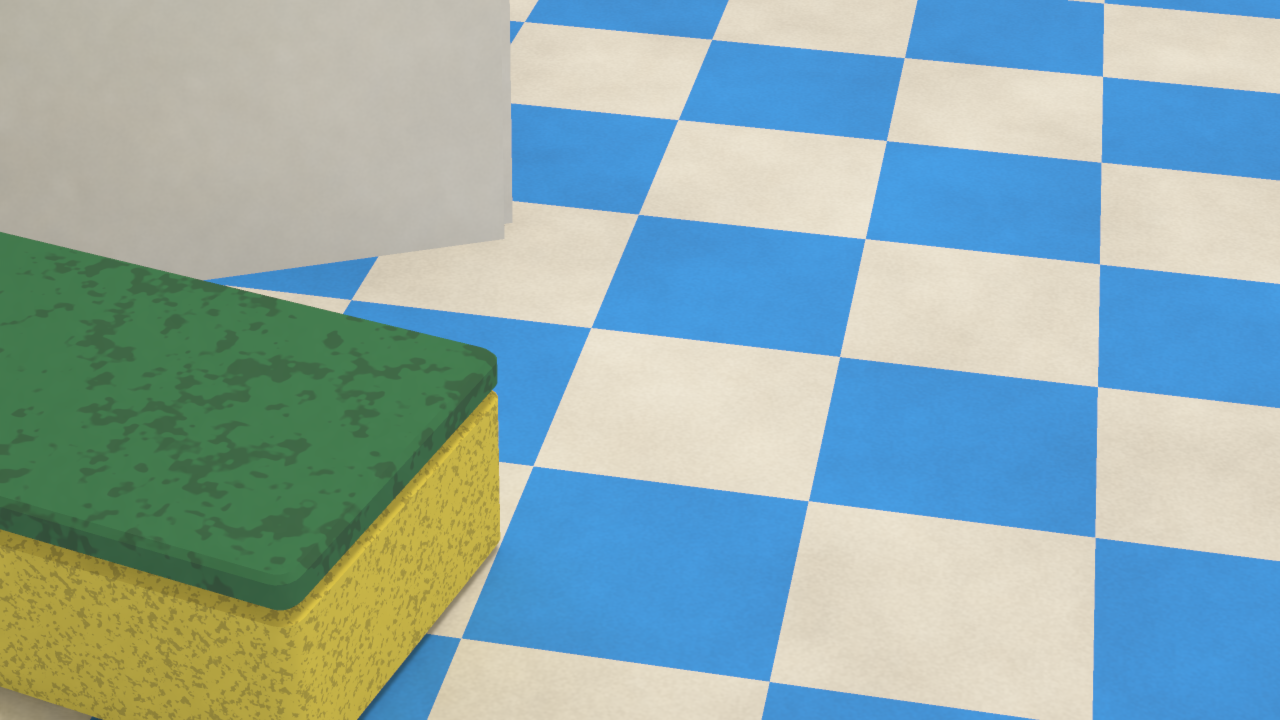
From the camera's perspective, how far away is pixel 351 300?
415 mm

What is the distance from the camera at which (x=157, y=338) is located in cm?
33.0

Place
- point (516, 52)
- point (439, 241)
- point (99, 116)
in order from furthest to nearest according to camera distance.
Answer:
point (516, 52) > point (439, 241) > point (99, 116)

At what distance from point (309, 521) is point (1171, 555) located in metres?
0.146

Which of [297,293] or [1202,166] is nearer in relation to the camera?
[297,293]

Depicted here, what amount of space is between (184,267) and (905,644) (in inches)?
6.72

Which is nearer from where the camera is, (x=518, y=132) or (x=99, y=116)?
(x=99, y=116)

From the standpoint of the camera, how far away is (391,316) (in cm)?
41.0

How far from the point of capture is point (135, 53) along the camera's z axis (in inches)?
15.46

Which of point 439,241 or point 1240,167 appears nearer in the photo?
point 439,241

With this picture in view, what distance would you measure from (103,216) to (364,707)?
14.0cm

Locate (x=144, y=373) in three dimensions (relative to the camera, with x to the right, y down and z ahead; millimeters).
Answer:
(-75, 2, 321)

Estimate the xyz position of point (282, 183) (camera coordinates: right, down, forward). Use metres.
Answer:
(-0.070, -0.035, 0.416)

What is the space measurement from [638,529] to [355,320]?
0.059m

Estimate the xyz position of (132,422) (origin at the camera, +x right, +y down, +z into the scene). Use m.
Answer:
(-0.074, 0.009, 0.310)

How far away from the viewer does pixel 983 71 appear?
516 millimetres

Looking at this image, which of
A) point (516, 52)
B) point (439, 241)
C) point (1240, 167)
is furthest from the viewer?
point (516, 52)

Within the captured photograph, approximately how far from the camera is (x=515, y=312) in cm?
41.3

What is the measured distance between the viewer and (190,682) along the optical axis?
29.5 centimetres

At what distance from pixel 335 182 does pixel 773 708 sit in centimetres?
15.8

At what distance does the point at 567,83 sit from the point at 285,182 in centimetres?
10.8

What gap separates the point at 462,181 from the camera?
0.428 metres

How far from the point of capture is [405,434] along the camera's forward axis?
0.308 metres
